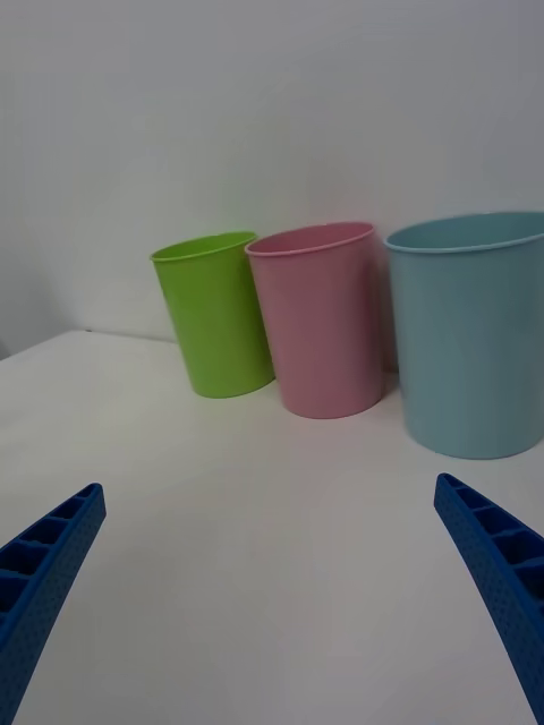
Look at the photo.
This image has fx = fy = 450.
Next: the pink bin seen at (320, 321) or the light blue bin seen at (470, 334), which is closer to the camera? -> The light blue bin.
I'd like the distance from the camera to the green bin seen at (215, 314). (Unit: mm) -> Approx. 625 mm.
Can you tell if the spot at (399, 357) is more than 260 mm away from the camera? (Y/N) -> Y.
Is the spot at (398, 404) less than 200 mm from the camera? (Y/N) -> N.
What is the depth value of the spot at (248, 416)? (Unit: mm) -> Approx. 625 mm.
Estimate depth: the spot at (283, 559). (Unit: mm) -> Approx. 389 mm.
